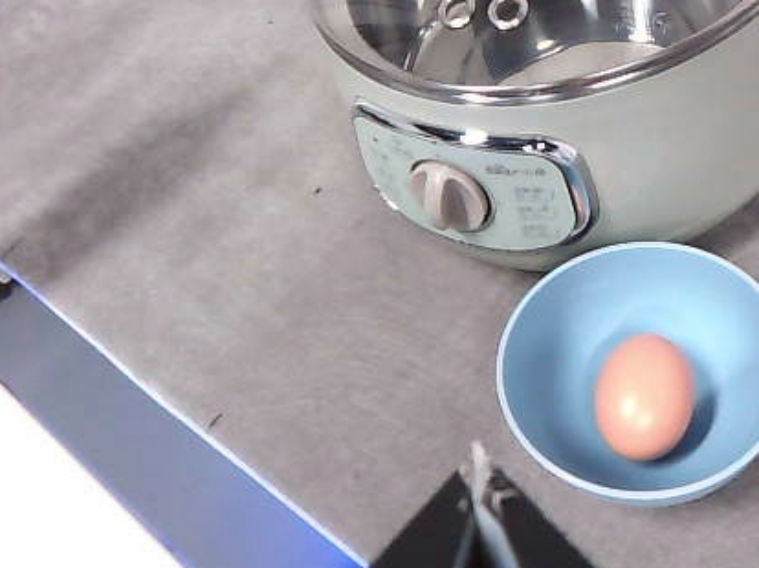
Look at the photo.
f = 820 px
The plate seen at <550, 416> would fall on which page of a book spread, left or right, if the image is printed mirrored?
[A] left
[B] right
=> A
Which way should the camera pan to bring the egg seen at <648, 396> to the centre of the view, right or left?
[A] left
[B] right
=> B
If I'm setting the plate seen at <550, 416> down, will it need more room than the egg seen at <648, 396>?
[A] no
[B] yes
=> B
